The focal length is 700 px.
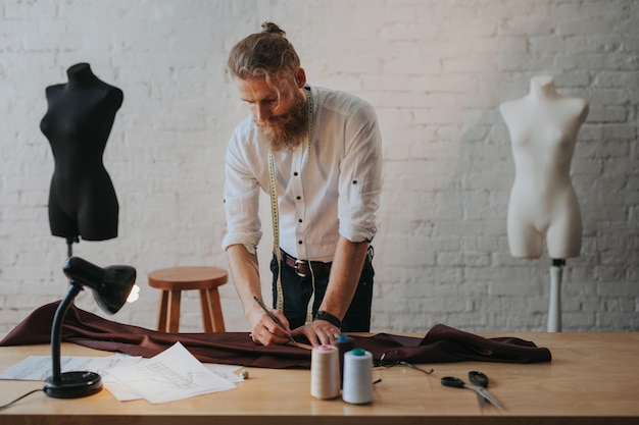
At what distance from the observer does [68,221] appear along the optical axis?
11.4ft

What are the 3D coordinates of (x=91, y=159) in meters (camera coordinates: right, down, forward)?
(-1.12, -0.26, 3.45)

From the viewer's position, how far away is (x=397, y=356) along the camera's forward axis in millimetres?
2109

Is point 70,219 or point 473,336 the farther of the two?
point 70,219

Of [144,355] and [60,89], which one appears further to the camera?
[60,89]

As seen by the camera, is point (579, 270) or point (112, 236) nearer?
point (112, 236)

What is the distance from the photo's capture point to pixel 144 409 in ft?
5.76

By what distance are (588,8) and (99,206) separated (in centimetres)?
294

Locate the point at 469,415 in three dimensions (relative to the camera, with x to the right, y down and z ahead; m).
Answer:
(0.36, 0.49, 1.69)

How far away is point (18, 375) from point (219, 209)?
2.37 meters

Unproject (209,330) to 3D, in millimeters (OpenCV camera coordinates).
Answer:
(-579, 625, 3709)

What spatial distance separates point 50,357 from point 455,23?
2958 mm

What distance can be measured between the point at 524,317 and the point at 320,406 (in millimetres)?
2791

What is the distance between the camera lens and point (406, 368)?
207 cm

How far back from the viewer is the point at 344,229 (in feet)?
8.42

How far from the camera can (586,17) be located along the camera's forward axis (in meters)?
4.07

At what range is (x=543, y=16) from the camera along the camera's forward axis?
161 inches

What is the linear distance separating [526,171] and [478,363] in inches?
68.3

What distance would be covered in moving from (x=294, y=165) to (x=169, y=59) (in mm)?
1847

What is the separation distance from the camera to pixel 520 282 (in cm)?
423

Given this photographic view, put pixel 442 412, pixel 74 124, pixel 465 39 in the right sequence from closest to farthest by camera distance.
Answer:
pixel 442 412, pixel 74 124, pixel 465 39

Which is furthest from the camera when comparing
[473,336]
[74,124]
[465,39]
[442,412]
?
[465,39]

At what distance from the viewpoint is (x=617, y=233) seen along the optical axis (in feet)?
13.6
